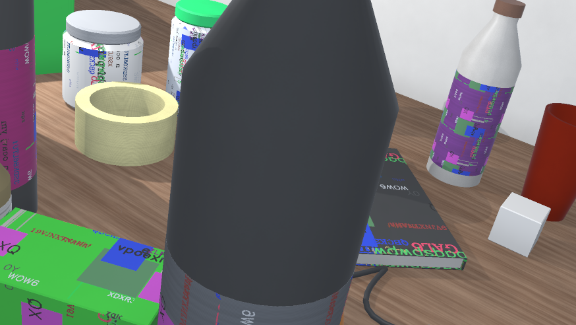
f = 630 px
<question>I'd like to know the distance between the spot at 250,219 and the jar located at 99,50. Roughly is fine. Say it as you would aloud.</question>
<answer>twenty inches</answer>
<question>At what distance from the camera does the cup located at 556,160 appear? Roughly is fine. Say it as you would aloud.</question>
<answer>twenty-five inches</answer>
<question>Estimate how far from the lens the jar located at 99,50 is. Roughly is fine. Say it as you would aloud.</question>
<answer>twenty-seven inches</answer>
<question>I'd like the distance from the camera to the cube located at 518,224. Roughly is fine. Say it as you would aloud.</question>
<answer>twenty-four inches</answer>
